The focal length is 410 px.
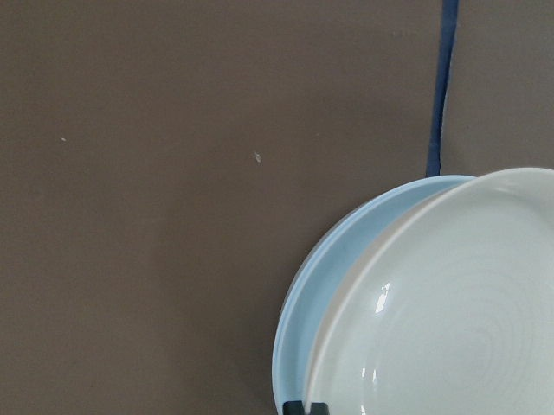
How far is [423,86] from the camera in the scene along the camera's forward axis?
0.701 feet

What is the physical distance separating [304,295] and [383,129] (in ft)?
0.311

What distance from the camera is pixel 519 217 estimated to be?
175 millimetres

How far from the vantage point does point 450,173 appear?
0.230 m

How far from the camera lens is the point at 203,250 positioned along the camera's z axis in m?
0.197

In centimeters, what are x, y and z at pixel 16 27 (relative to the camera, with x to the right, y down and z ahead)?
(-10.1, -7.3, 15.7)

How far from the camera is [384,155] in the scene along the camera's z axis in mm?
215

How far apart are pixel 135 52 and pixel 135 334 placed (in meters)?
0.128

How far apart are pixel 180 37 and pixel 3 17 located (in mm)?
66

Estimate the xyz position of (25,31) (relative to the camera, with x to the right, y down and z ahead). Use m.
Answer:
(-0.098, -0.072, 0.158)

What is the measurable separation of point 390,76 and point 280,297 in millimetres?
127

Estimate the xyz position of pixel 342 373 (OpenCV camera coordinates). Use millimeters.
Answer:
(27, 64, 164)

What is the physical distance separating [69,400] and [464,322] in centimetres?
18.5

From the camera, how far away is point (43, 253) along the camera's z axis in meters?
0.176

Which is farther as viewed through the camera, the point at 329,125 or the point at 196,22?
the point at 329,125

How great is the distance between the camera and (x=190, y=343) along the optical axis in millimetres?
204

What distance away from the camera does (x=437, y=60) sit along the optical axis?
21.3cm

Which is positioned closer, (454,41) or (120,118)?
(120,118)

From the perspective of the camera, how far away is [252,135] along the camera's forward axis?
0.631 feet

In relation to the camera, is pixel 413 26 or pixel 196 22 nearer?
pixel 196 22

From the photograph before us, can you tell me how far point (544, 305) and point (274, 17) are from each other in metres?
0.181
